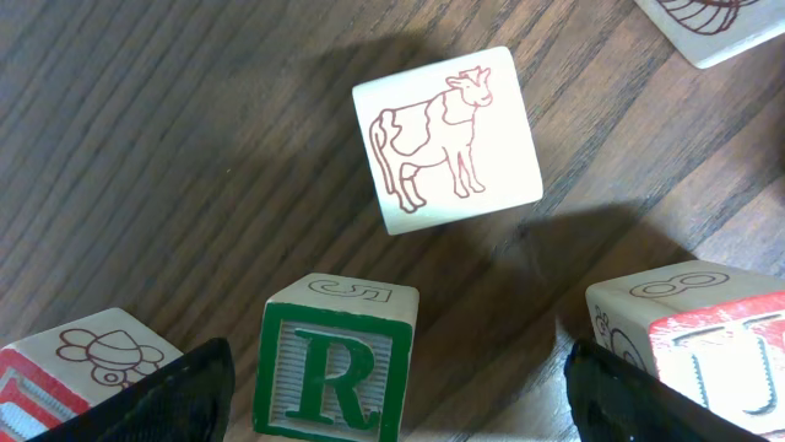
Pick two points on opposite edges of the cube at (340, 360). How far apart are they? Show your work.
Physical span: about 2.9 cm
Opposite edges: (260, 349), (408, 370)
Apparent span = sqrt((408 - 260)^2 + (370 - 349)^2) = 149 px
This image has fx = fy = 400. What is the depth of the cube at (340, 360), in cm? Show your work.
Distance from the camera = focal length * physical span / apparent span = 400 * 2.9 / 149 = 7.8 cm
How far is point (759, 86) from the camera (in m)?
0.096
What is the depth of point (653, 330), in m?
0.072
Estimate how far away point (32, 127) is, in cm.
11.3
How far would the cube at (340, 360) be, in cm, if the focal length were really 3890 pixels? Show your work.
Distance from the camera = focal length * physical span / apparent span = 3890 * 2.9 / 149 = 75.7 cm
